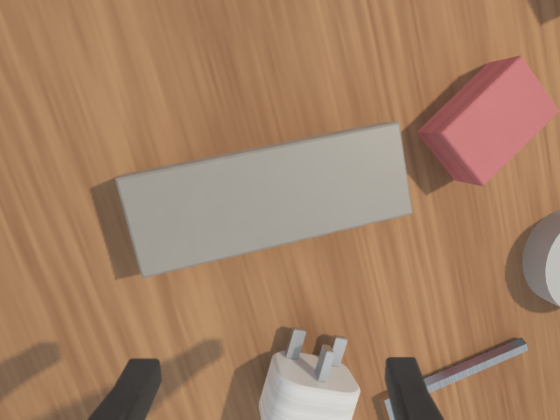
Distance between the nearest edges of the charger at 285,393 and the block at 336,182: 4.6 centimetres
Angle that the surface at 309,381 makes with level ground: 90°
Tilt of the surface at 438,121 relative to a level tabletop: 90°
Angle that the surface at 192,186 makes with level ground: 0°
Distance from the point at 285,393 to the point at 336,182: 9.6 centimetres
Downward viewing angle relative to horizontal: 77°
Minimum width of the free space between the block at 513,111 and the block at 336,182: 1.7 centimetres
